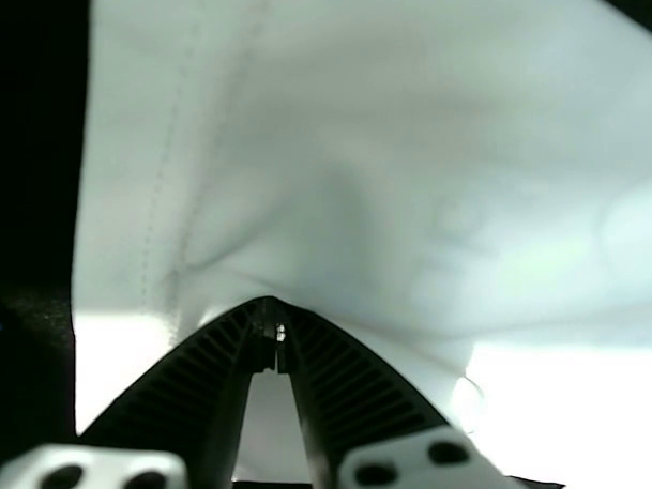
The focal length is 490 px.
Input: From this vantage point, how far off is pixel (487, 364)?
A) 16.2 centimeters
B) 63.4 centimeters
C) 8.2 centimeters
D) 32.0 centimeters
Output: A
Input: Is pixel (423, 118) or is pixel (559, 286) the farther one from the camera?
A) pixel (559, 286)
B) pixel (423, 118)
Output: A
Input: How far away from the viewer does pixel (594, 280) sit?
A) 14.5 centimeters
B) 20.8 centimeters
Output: A
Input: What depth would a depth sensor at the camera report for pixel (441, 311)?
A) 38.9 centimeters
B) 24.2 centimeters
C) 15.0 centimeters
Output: C
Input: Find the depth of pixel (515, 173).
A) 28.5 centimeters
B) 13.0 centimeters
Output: B
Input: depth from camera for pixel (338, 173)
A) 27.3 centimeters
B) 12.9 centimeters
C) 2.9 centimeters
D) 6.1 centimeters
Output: B
